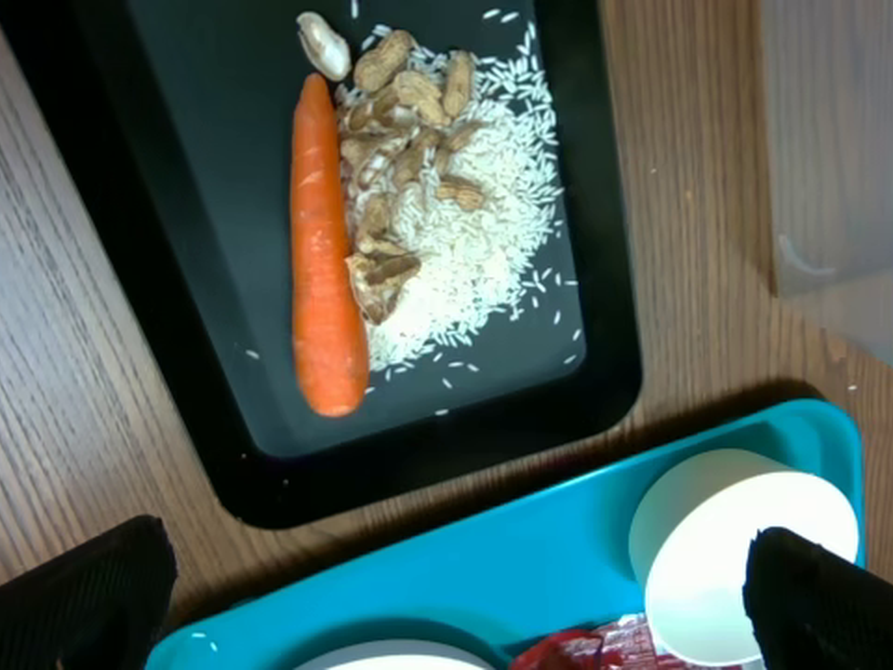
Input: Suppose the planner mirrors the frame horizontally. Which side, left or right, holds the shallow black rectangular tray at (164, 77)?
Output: Right.
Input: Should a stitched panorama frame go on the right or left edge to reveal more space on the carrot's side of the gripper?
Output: Left.
